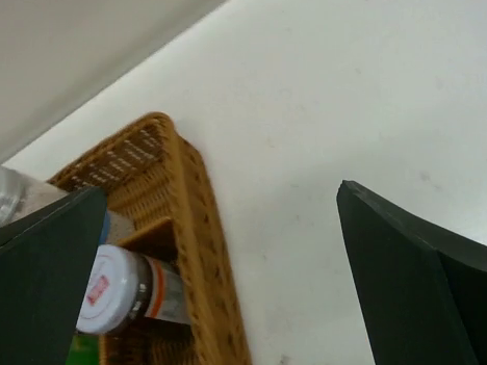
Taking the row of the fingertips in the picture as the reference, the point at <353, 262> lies below it.
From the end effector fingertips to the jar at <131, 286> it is 171 mm.
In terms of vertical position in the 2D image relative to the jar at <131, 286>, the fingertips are further up.
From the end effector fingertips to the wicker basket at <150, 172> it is 320 mm.
